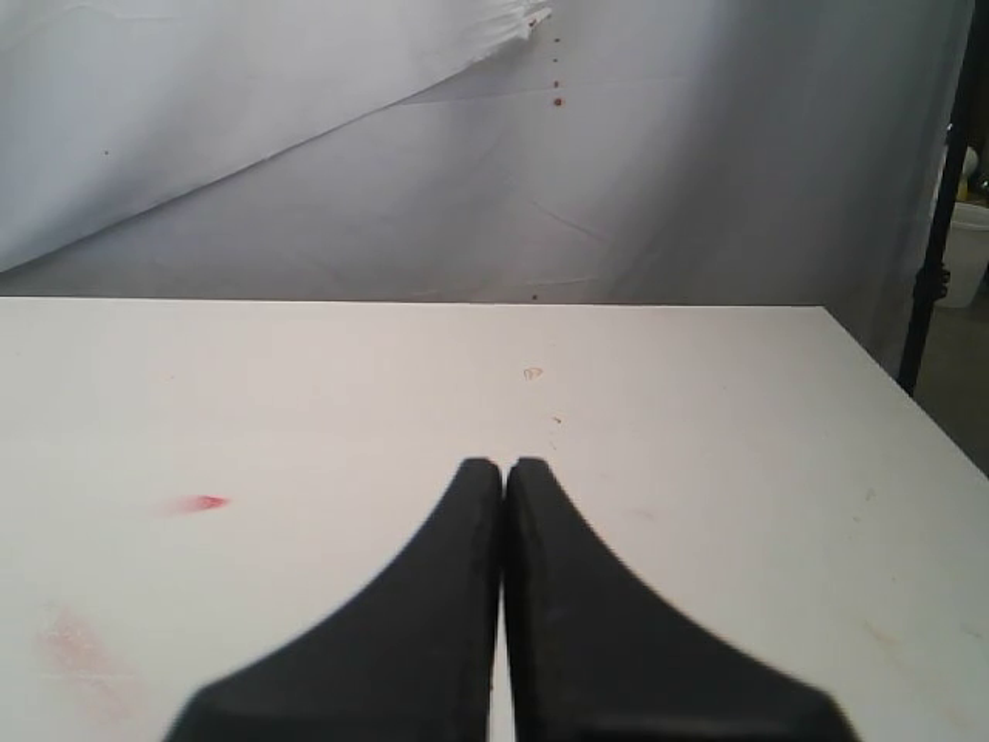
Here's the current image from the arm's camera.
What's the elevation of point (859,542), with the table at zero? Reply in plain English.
Point (859,542) is 0.0 cm above the table.
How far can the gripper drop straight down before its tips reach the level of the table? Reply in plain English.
To bring its tips level with the table, the hand must descend 21.3 cm.
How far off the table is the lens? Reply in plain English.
The camera is 29.7 cm above the table.
